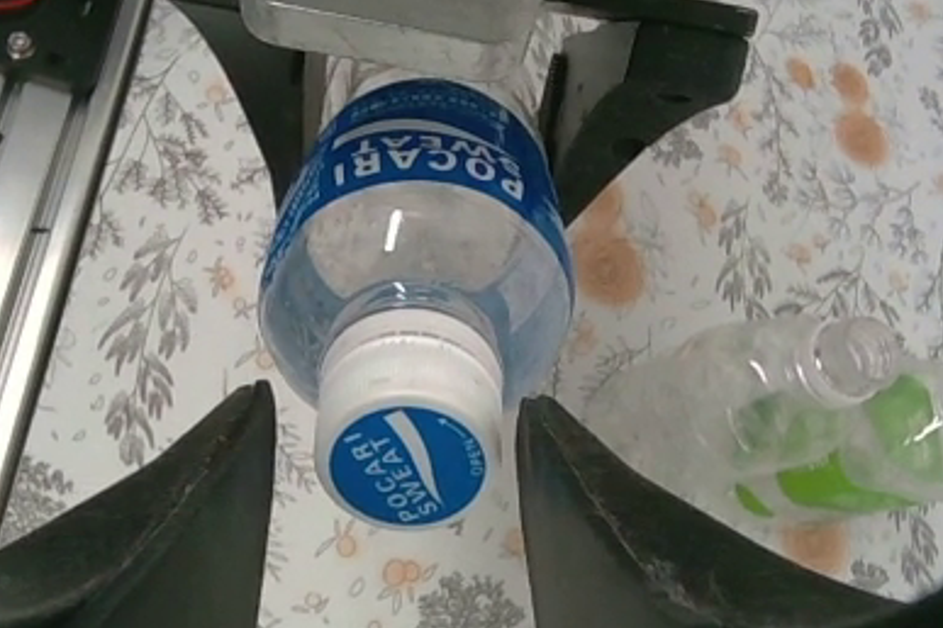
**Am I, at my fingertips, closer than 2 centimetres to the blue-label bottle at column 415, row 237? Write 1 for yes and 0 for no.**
0

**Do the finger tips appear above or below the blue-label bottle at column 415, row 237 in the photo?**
below

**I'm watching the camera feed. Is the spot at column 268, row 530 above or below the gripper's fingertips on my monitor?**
below

